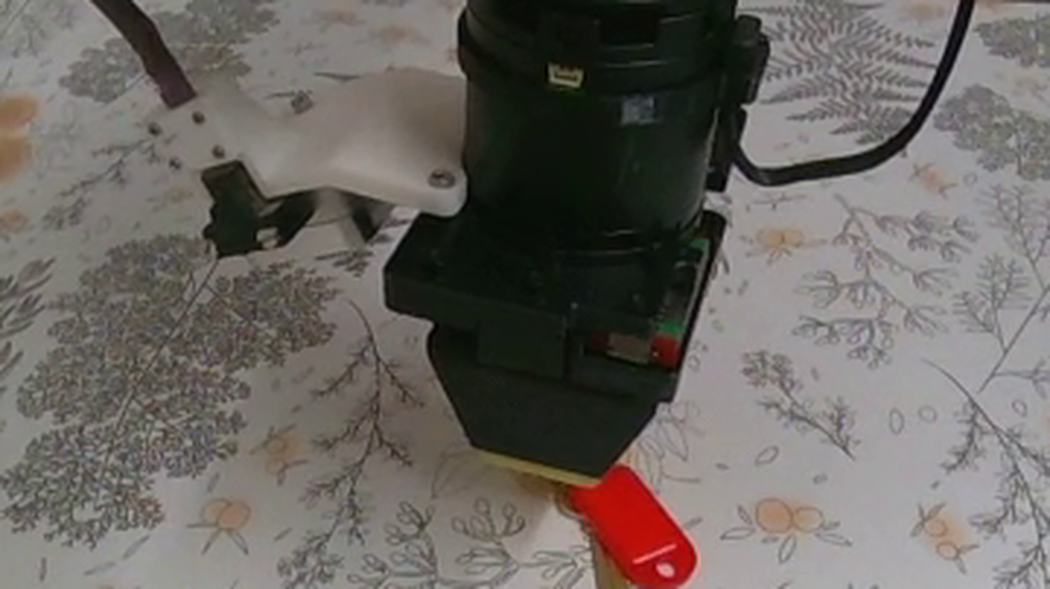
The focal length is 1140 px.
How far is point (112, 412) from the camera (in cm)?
37.6
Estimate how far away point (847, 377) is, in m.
0.378
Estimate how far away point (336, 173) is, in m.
0.261
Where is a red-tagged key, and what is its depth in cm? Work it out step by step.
Position in the image: (619, 508)
Endpoints: (607, 553), (664, 508)
Apparent size = sqrt((664 - 607)^2 + (553 - 508)^2) = 73 px
True size ≈ 2.1 cm
Depth = focal length * true size / apparent size = 1140 * 2.1 / 73 = 32.8 cm
